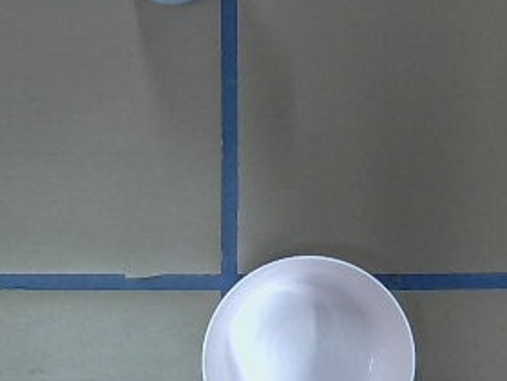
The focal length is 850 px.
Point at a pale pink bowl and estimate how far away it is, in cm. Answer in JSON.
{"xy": [310, 360], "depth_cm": 51.9}
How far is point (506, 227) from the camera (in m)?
0.51
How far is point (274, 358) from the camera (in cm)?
52.0
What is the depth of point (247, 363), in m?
0.52
